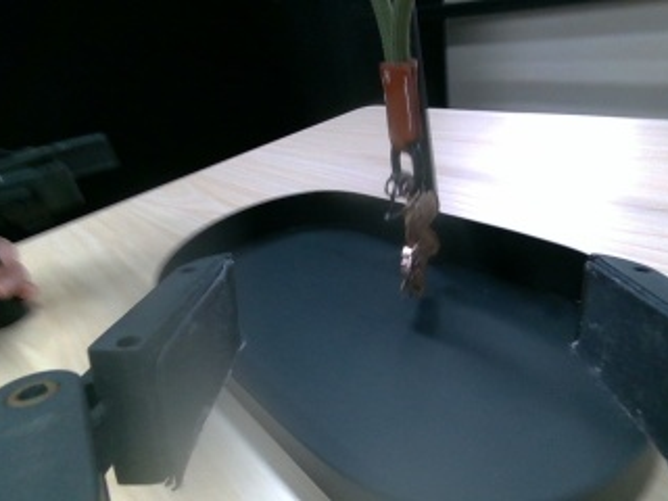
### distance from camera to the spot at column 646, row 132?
I'd say 40.2 centimeters.

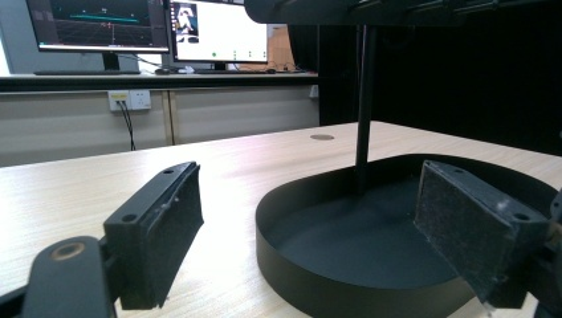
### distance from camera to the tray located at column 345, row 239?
I'd say 23.2 centimeters.

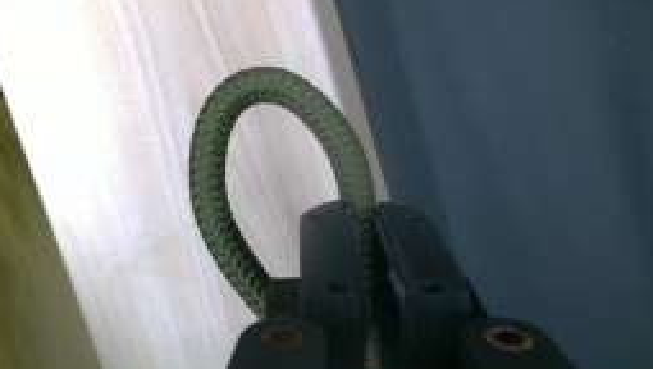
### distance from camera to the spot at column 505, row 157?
I'd say 20.0 centimeters.

